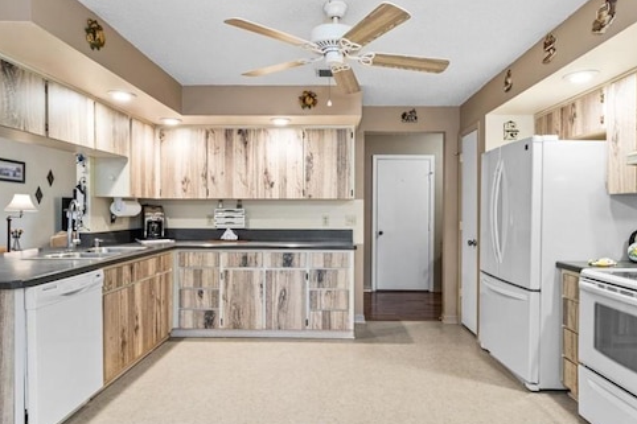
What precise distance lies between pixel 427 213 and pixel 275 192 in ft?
9.46

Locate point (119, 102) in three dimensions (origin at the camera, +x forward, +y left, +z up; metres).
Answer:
(3.53, 1.60, 0.88)

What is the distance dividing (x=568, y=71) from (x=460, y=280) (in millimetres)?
2572

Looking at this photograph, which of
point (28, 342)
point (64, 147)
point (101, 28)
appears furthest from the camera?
point (64, 147)

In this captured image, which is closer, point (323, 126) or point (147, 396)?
point (147, 396)

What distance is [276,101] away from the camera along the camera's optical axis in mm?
4030

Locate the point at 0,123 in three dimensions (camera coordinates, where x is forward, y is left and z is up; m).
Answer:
(2.37, 1.72, 0.48)

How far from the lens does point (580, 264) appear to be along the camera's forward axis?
2.72 meters

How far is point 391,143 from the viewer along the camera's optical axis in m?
6.45

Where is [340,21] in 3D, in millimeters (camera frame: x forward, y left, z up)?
(2500, -125, 1085)

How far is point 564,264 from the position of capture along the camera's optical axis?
9.16ft

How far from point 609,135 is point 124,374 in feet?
12.3

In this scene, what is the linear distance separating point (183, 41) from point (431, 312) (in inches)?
156

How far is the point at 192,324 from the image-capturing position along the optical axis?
4.14 metres

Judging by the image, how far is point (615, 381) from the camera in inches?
85.3

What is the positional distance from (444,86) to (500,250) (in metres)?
1.60

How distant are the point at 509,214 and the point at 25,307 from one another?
305 centimetres

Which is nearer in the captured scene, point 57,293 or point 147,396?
point 57,293

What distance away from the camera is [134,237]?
449cm

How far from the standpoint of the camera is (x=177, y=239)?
15.6ft

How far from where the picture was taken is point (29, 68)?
8.52ft

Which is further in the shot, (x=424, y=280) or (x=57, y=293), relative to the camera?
(x=424, y=280)

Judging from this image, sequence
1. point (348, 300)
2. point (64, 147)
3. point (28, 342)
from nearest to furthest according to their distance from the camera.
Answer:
point (28, 342), point (64, 147), point (348, 300)
